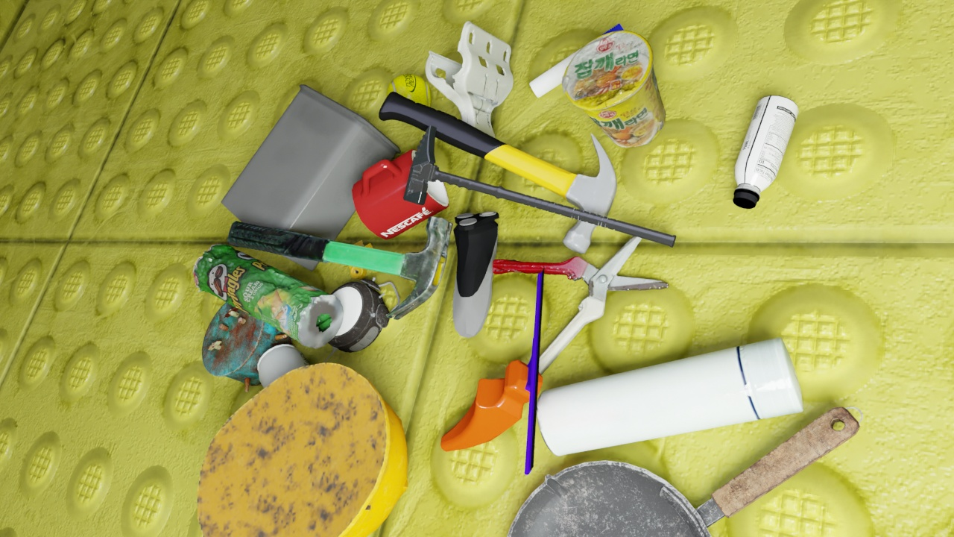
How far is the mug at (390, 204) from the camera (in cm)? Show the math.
Opposite edges: (365, 226), (443, 182)
Real size across the view ~ 11.6 cm
Size in the image = sqrt((443 - 365)**2 + (226 - 182)**2) = 90 px
Focal length ~ 680 px
Distance from the camera = focal length * real size / size in the image = 680 * 11.6 / 90 = 87.6 cm
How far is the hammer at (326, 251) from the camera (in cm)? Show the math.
Opposite edges: (227, 240), (450, 236)
Real size across the view ~ 28.6 cm
Size in the image = sqrt((450 - 227)**2 + (240 - 236)**2) = 223 px
Distance from the camera = focal length * real size / size in the image = 680 * 28.6 / 223 = 87.2 cm
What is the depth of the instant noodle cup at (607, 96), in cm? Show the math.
Opposite edges: (580, 49), (661, 129)
Real size across the view ~ 12.7 cm
Size in the image = sqrt((661 - 580)**2 + (129 - 49)**2) = 114 px
Distance from the camera = focal length * real size / size in the image = 680 * 12.7 / 114 = 75.8 cm
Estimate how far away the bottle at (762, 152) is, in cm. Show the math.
Opposite edges: (782, 96), (742, 207)
Real size across the view ~ 11.9 cm
Size in the image = sqrt((782 - 742)**2 + (207 - 96)**2) = 118 px
Distance from the camera = focal length * real size / size in the image = 680 * 11.9 / 118 = 68.6 cm
